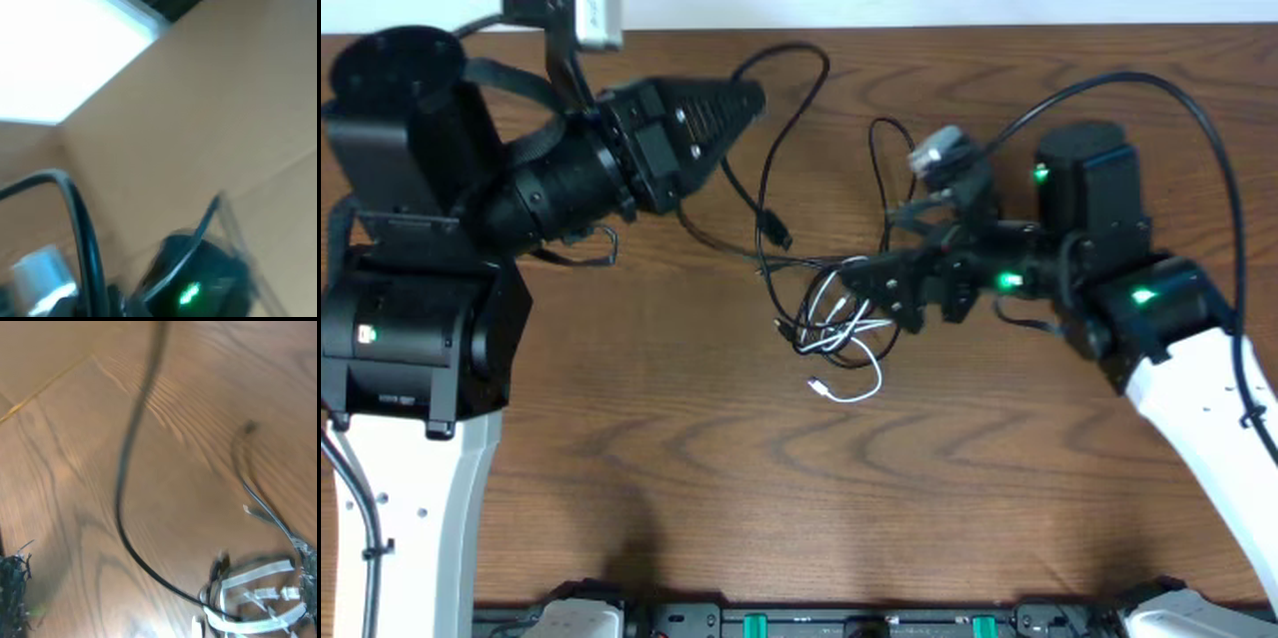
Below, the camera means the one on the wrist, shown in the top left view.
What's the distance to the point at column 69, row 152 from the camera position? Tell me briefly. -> It's 44.1 inches away.
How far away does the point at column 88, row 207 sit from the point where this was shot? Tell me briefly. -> 41.1 inches from the camera.
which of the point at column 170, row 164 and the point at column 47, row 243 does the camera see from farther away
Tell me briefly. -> The point at column 170, row 164 lies farther out.
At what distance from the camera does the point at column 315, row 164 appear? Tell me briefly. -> I'd estimate 35.6 inches.
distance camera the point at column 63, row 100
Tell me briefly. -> It's roughly 40.9 inches from the lens.
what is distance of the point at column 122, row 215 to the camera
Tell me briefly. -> It's about 42.3 inches away.
